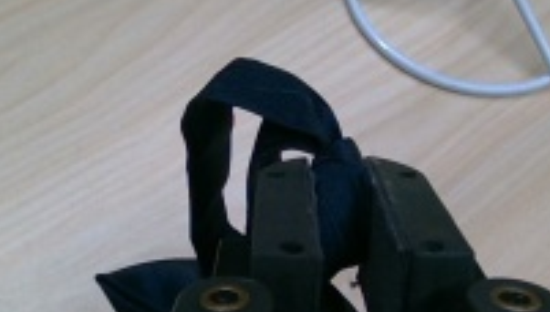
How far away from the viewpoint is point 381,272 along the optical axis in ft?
0.308

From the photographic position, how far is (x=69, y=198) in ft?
0.826

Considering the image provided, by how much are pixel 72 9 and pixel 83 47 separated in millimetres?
25

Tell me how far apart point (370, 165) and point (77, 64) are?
0.670ft

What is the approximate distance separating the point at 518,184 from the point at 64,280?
0.650 feet

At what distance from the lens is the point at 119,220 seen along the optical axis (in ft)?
0.812

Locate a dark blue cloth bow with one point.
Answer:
(264, 135)

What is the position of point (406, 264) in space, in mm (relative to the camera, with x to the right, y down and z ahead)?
(18, 15, 82)

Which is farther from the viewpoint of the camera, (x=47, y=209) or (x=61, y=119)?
(x=61, y=119)

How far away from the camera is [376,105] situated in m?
0.280

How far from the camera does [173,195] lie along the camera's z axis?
0.833 ft

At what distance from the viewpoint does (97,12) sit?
30.1cm

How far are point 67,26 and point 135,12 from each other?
3.3 cm

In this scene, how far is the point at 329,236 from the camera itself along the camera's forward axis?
0.348 feet

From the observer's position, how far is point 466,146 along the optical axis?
27.1 centimetres

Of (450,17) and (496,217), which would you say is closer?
(496,217)

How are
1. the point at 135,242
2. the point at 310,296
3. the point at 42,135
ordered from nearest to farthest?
the point at 310,296 → the point at 135,242 → the point at 42,135

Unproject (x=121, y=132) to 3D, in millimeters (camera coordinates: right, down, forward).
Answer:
(-68, -10, 268)
